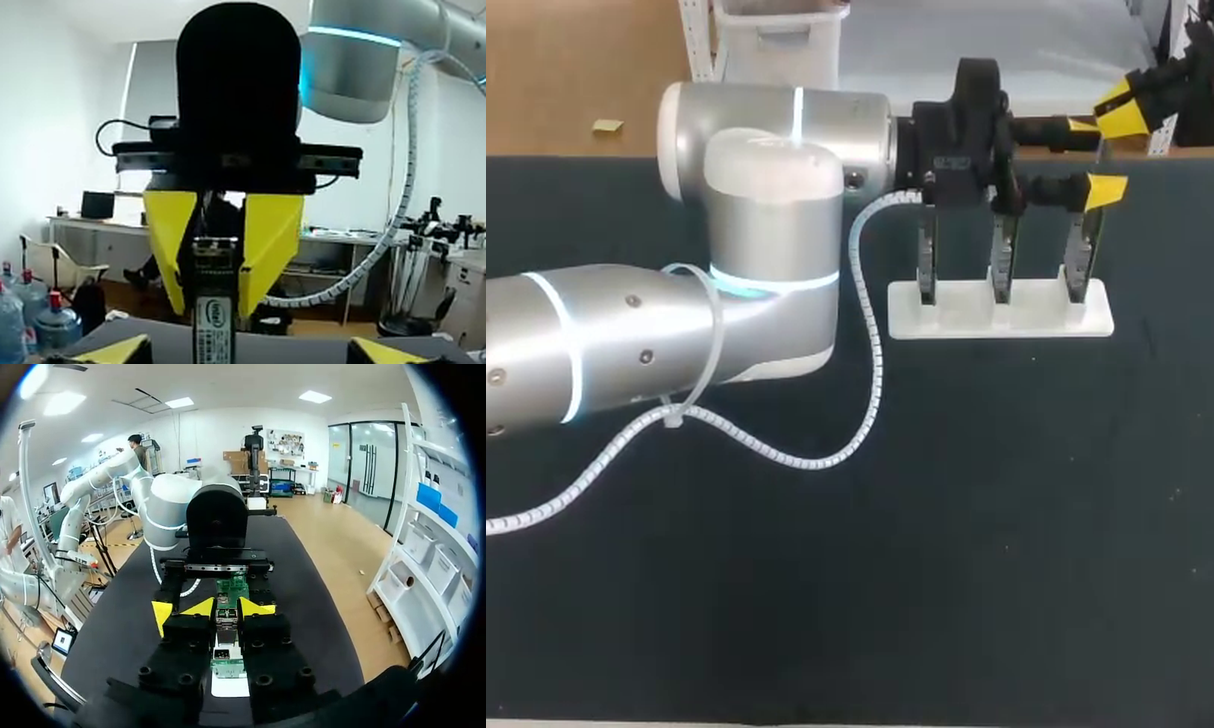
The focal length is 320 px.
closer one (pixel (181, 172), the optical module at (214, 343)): The optical module at (214, 343)
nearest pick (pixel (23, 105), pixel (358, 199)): Pixel (23, 105)
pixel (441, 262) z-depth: 175 cm
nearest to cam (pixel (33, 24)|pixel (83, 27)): Pixel (33, 24)
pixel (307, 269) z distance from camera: 257 cm
